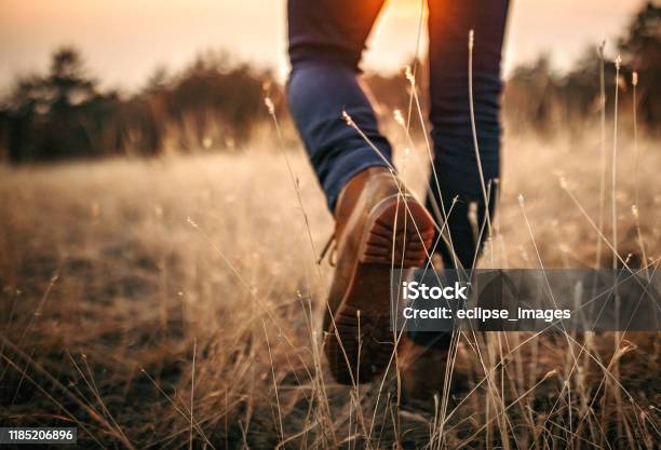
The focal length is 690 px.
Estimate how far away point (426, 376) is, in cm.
102.9
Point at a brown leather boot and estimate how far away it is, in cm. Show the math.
Location: (367, 271)
Endpoints: (348, 383), (389, 172)
Size in the image = √((389 - 348)² + (383 - 172)²) = 215 px
Real size ≈ 29.0 cm
Depth = focal length × real size / size in the image = 690 × 29.0 / 215 = 93.1 cm
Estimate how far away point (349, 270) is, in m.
0.93
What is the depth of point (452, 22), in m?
0.97
